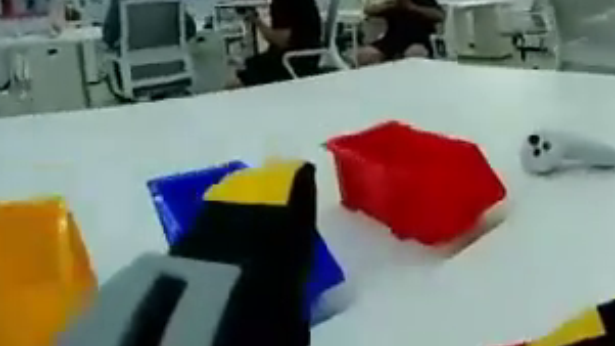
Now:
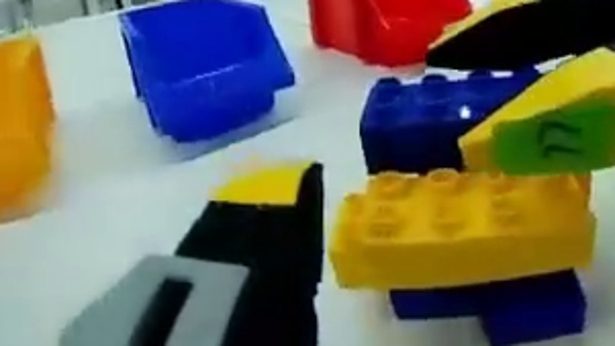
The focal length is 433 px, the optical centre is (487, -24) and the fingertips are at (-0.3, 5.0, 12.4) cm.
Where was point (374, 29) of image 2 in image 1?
[407, 207]
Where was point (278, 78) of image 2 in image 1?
[334, 278]
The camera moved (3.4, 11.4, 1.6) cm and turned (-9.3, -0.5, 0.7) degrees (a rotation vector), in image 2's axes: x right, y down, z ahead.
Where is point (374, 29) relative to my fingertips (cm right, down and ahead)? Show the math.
Same point in image 1: (407, 207)
Lens distortion: too large to triangulate
Depth ≈ 37.4 cm
Right of the camera ≈ -10.0 cm
Down from the camera ≈ 4.7 cm
Offset = (right, down, depth) − fingertips = (-10.0, 4.7, 37.4) − (-0.3, 5.0, 12.4) = (-9.7, -0.3, 25.0) cm
Between the fingers? no
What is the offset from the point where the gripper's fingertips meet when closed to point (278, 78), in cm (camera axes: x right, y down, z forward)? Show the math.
Same point in image 1: (334, 278)
Lens distortion: too large to triangulate
Depth ≈ 27.8 cm
Right of the camera ≈ -14.9 cm
Down from the camera ≈ 7.3 cm
Offset = (right, down, depth) − fingertips = (-14.9, 7.3, 27.8) − (-0.3, 5.0, 12.4) = (-14.6, 2.3, 15.4) cm
Between the fingers? no
